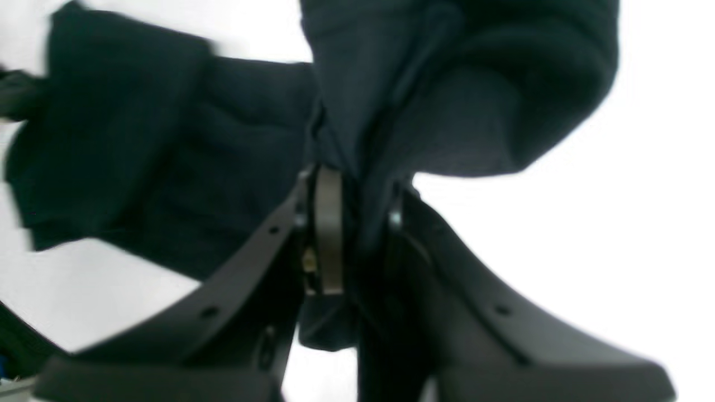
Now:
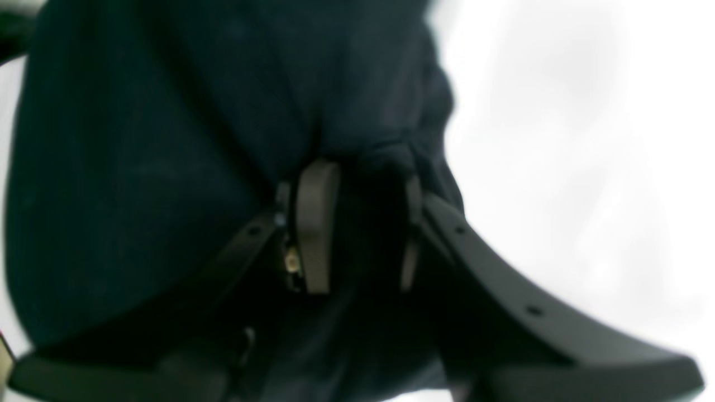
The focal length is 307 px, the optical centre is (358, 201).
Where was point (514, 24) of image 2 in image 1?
[303, 43]
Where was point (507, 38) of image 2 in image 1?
[302, 51]
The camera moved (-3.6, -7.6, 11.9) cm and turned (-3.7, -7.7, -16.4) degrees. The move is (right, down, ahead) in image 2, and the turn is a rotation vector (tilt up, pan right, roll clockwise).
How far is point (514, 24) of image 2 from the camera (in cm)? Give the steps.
In image 1: (303, 43)
Lens distortion: small
Corrected for the turn = (303, 43) rotated by (3.7, 7.7, 16.4) degrees = (394, 15)
Parallax in x = 394 − 514 = -120 px
Pixels from centre = 394 − 358 = 36 px
Depth = (focal length × move right − pixels from centre × move ahead) ÷ parallax = (307 × (-3.6) − 36 × 11.9) ÷ (-120) = (-1105.2 − 428.4) ÷ (-120) = -1533.6 ÷ (-120) = 12.8 cm
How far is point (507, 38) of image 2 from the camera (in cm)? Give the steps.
In image 1: (302, 51)
Lens distortion: small
Corrected for the turn = (302, 51) rotated by (3.7, 7.7, 16.4) degrees = (391, 23)
Parallax in x = 391 − 507 = -116 px
Pixels from centre = 391 − 358 = 33 px
Depth = (focal length × move right − pixels from centre × move ahead) ÷ parallax = (307 × (-3.6) − 33 × 11.9) ÷ (-116) = (-1105.2 − 392.7) ÷ (-116) = -1497.9 ÷ (-116) = 12.9 cm
